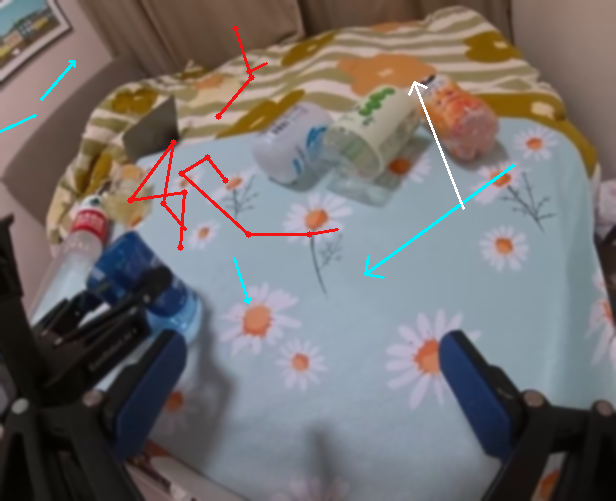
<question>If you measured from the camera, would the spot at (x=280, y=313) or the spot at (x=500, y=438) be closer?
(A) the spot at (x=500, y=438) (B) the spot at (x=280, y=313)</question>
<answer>(A) the spot at (x=500, y=438)</answer>
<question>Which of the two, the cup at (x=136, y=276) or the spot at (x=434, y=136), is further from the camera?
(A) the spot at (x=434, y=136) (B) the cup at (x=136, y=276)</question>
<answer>(A) the spot at (x=434, y=136)</answer>
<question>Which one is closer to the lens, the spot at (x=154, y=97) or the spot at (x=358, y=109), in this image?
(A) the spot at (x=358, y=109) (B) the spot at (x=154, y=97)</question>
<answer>(A) the spot at (x=358, y=109)</answer>
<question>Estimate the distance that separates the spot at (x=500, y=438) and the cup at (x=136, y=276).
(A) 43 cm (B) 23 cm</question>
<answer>(B) 23 cm</answer>
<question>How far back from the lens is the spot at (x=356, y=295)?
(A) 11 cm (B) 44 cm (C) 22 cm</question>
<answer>(C) 22 cm</answer>
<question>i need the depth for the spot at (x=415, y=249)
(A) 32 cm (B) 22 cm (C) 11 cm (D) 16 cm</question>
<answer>(B) 22 cm</answer>
